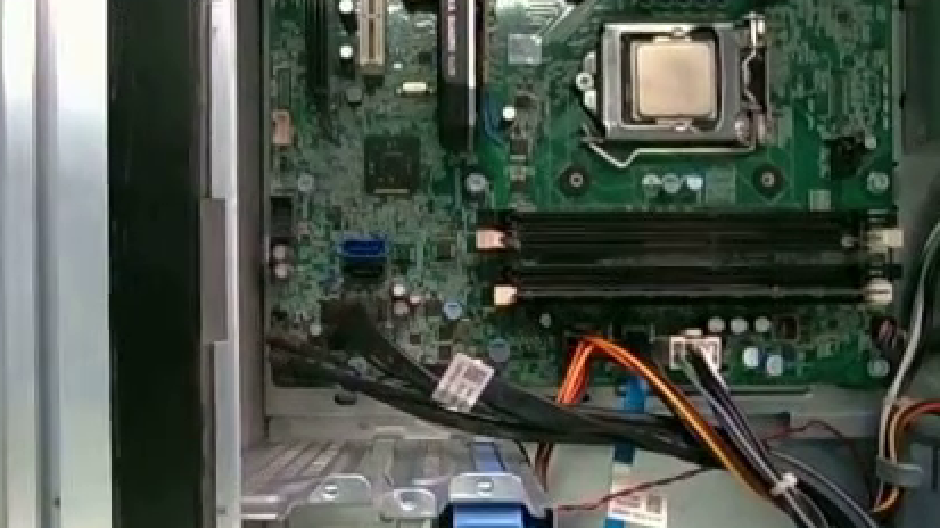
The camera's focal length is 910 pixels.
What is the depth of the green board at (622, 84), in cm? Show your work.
Physical size ≈ 24.1 cm
Edge pixels: (271, 81), (890, 87)
Apparent size = √((890 − 271)² + (87 − 81)²) = 619 px
Depth = focal length × physical size ÷ apparent size = 910 × 24.1 ÷ 619 = 35.4 cm
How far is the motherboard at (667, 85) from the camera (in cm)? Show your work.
Physical size ≈ 24.2 cm
Edge pixels: (269, 85), (893, 85)
Apparent size = 893 − 269 = 624 px
Depth = focal length × physical size ÷ apparent size = 910 × 24.2 ÷ 624 = 35.3 cm
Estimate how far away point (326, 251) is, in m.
0.35
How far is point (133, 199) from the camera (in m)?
0.19
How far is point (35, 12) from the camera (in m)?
0.37
